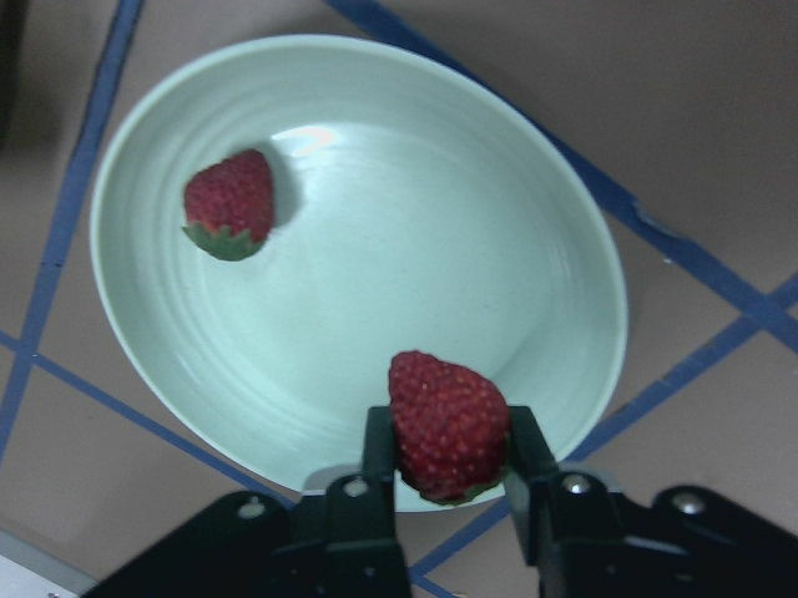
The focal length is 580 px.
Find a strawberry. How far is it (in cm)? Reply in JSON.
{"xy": [450, 411], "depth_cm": 13.2}
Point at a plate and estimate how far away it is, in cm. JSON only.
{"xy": [437, 231], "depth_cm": 20.9}
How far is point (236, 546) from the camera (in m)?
0.096
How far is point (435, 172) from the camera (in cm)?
19.6
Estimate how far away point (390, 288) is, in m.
0.227
